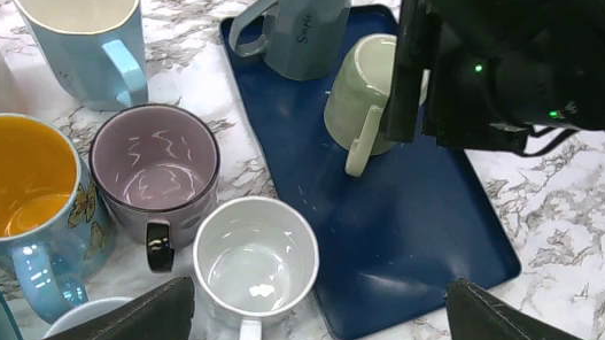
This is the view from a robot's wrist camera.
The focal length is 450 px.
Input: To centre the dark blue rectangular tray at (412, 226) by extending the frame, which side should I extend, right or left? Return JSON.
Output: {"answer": "right"}
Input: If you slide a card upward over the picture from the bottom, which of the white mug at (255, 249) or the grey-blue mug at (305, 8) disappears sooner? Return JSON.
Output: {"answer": "the white mug"}
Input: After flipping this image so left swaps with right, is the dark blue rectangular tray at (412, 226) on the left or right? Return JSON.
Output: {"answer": "left"}
